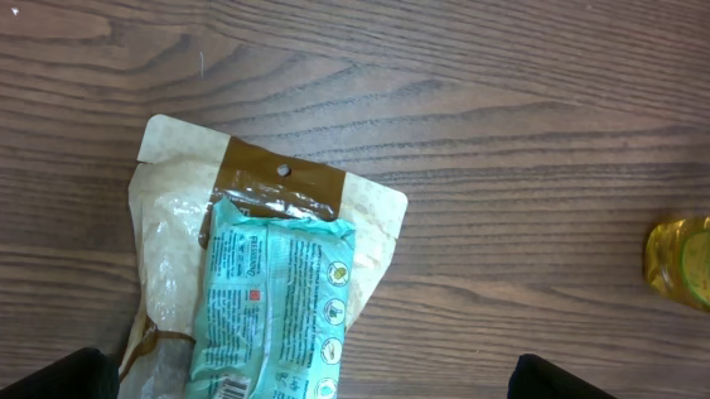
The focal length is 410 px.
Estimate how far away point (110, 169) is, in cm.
22.0
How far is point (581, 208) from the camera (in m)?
0.273
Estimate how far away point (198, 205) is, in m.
0.210
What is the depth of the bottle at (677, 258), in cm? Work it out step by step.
True size ≈ 5.3 cm
Opposite edges: (677, 221), (677, 301)
Size in the image = 301 − 221 = 80 px
Distance from the camera = focal length × true size / size in the image = 410 × 5.3 / 80 = 27.2 cm
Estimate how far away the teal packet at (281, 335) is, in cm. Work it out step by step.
True size ≈ 7.3 cm
Opposite edges: (195, 325), (342, 342)
Size in the image = √((342 − 195)² + (342 − 325)²) = 148 px
Distance from the camera = focal length × true size / size in the image = 410 × 7.3 / 148 = 20.2 cm
